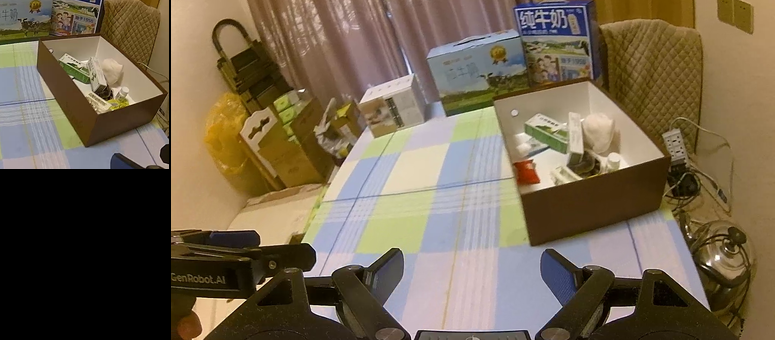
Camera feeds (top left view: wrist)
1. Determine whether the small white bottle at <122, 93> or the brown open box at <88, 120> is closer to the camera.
The brown open box.
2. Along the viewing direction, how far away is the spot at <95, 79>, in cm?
Approximately 61.7 cm.
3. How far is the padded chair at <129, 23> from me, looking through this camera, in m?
Approximately 1.041 m.
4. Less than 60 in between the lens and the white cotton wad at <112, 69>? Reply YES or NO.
YES.
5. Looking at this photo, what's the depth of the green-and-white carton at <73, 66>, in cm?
Approximately 66.9 cm.
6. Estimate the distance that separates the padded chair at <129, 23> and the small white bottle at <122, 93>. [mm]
Approximately 561 mm.
